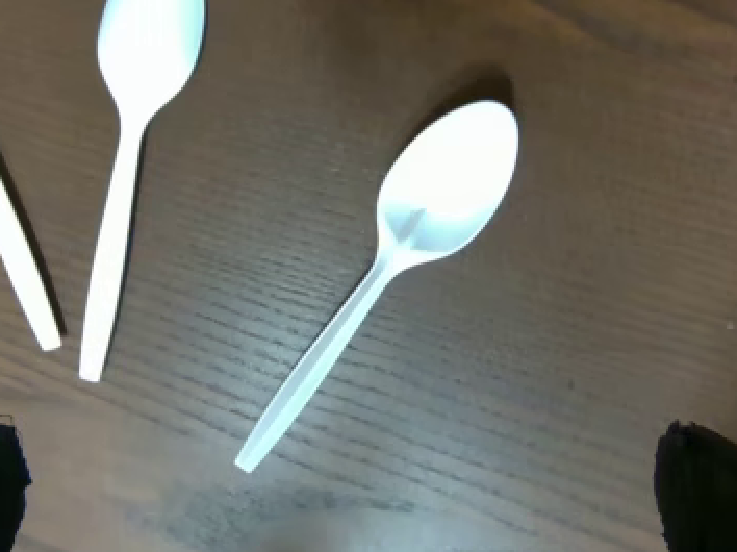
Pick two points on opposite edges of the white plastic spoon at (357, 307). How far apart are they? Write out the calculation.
Actual size ≈ 16.8 cm
Endpoints: (241, 468), (503, 107)
Apparent size = √((503 - 241)² + (468 - 107)²) = 446 px
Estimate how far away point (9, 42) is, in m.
0.249
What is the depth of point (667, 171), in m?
0.232
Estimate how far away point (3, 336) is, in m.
0.268
